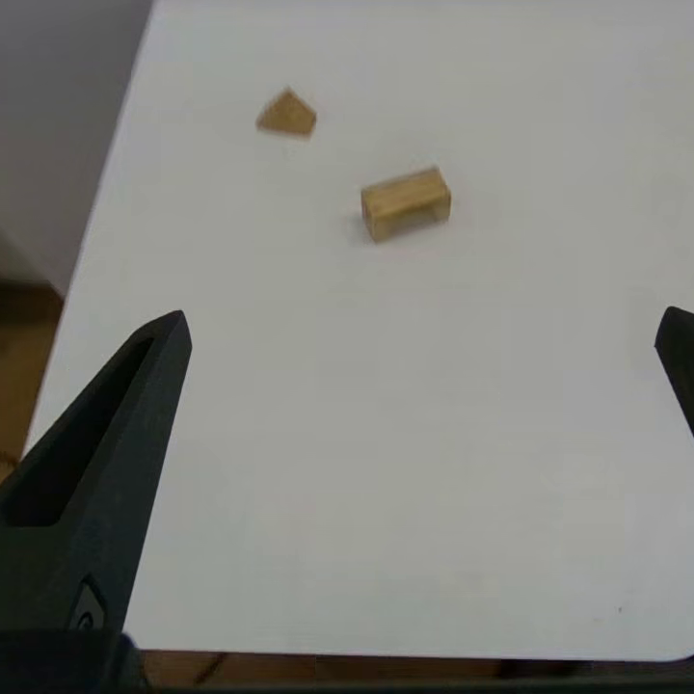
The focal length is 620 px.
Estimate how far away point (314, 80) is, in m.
0.538
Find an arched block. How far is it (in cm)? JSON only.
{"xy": [406, 201], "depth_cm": 44.1}
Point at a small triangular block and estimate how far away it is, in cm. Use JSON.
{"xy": [285, 112], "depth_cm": 51.5}
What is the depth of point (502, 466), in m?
0.386
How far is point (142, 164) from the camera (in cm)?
49.9
